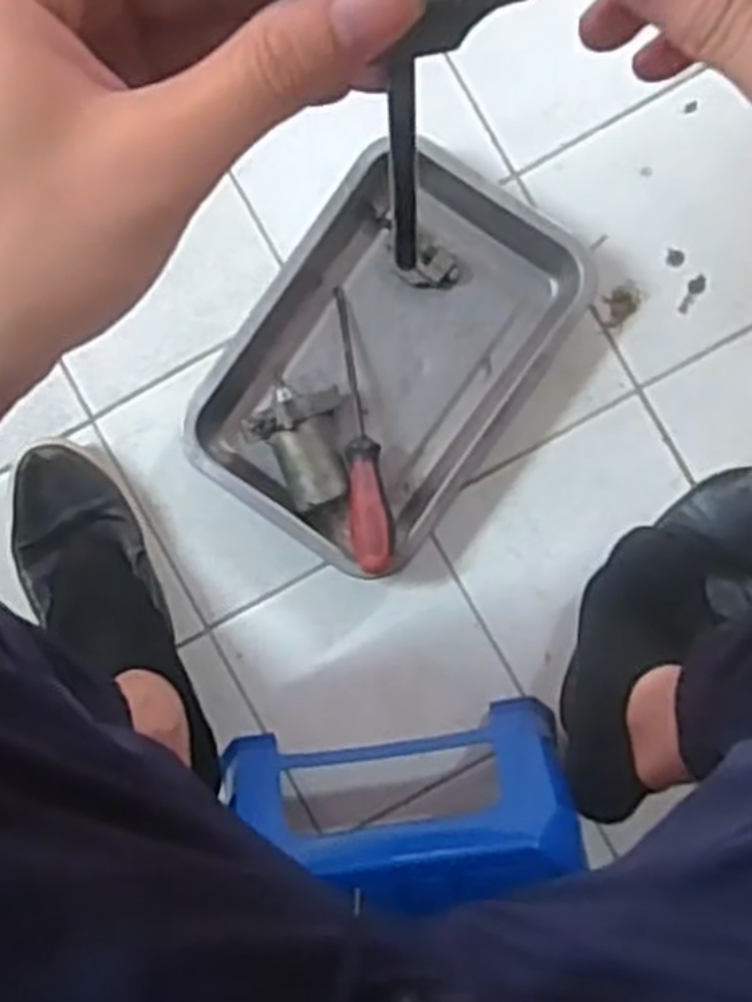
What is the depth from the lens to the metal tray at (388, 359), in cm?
80.1
